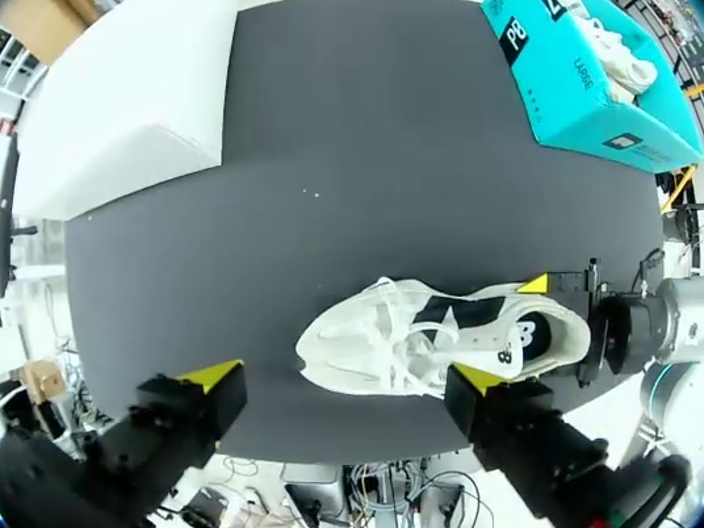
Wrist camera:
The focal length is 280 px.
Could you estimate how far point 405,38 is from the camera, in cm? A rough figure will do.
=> 28 cm
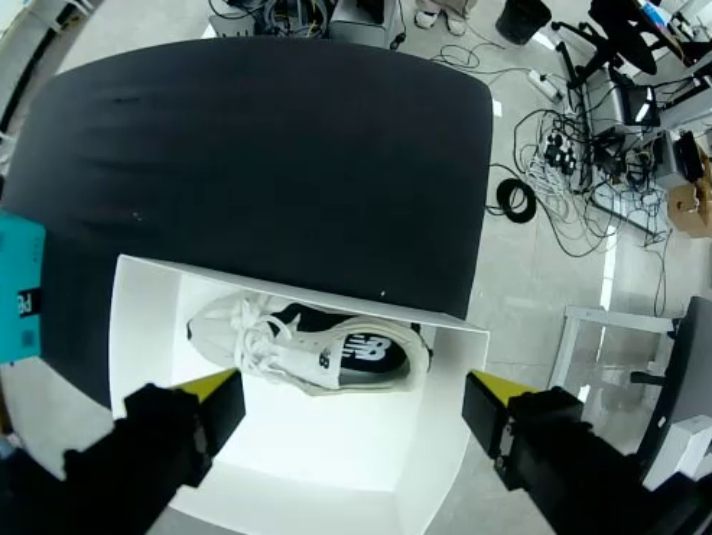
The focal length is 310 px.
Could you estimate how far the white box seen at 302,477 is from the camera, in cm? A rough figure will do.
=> 38 cm
